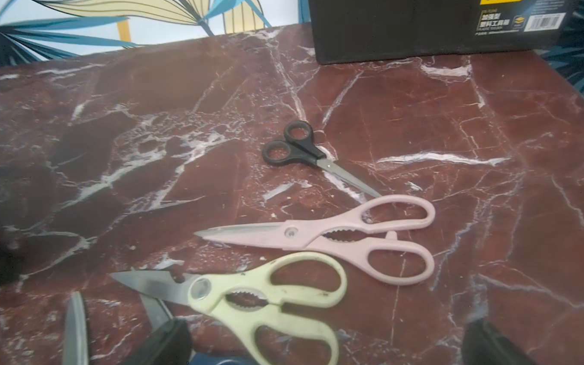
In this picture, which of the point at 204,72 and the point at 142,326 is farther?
the point at 204,72

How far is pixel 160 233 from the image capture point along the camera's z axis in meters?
0.292

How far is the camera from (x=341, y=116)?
1.134 feet

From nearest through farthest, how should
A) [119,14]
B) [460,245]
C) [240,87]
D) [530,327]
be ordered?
[530,327] → [460,245] → [240,87] → [119,14]

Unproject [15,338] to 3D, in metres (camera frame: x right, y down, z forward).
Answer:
(-0.213, 0.112, 0.257)

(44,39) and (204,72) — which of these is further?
(44,39)

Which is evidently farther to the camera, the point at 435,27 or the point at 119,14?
the point at 119,14

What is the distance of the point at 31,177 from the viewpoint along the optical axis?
0.369 m

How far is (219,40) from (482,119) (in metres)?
0.428

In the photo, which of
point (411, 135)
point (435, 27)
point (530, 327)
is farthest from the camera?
point (435, 27)

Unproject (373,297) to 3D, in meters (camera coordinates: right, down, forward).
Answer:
(0.063, 0.082, 0.220)

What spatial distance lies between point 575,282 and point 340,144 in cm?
22.6

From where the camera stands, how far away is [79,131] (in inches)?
16.14

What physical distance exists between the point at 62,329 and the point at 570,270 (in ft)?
1.299

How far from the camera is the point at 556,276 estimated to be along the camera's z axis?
20.1 cm

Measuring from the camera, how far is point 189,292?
240 millimetres

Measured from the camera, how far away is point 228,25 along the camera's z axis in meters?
0.546

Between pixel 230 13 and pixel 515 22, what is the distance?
45.3 centimetres

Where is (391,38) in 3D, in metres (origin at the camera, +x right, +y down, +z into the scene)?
(0.134, -0.179, 0.368)

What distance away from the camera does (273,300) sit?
0.735ft

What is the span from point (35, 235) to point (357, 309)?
31.7cm

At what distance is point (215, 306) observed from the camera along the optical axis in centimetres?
23.1

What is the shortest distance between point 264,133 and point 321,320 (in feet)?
0.678
